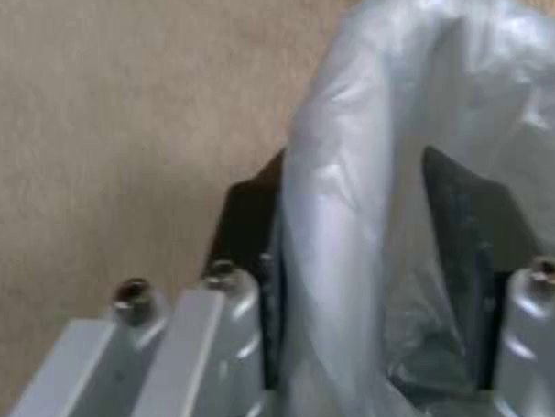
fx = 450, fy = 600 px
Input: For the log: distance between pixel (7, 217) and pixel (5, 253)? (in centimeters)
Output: 2.1 centimeters
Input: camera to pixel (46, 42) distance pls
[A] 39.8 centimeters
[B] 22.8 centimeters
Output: [A] 39.8 centimeters
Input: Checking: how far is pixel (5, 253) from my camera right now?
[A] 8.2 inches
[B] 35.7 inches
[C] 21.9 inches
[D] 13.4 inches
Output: [D] 13.4 inches
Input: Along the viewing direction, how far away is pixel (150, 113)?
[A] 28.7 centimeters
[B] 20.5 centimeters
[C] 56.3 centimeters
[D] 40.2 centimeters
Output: [D] 40.2 centimeters
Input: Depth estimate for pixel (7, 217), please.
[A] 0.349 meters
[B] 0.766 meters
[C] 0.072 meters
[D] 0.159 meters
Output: [A] 0.349 meters
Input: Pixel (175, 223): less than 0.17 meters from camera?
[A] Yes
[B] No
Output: [B] No
